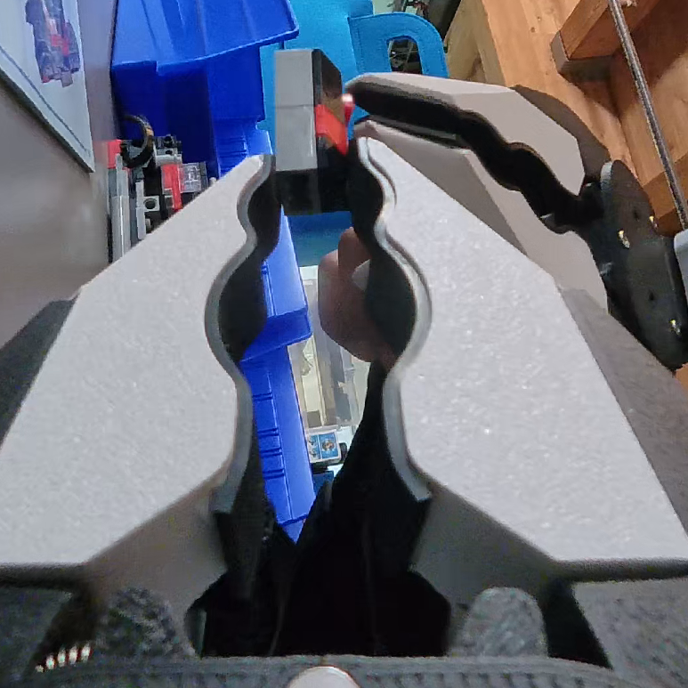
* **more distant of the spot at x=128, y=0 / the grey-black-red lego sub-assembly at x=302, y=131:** The spot at x=128, y=0
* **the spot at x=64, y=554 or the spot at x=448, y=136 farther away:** The spot at x=448, y=136
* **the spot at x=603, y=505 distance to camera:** 7.3 centimetres
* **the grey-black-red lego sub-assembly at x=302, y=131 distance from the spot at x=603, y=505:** 9.0 centimetres
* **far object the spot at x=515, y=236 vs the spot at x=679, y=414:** The spot at x=515, y=236
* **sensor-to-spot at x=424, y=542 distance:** 7.6 centimetres
